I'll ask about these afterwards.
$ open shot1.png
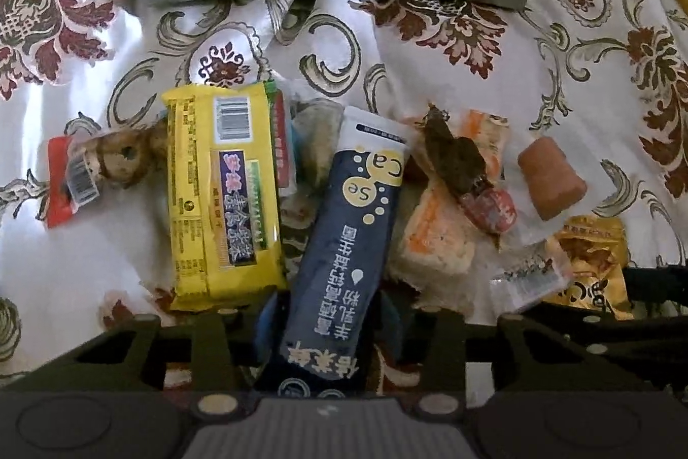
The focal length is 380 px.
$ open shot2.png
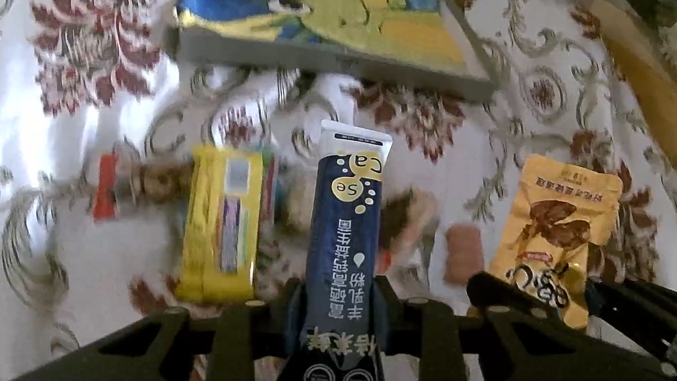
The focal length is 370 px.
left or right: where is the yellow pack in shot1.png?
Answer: left
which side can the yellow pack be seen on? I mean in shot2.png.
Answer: left
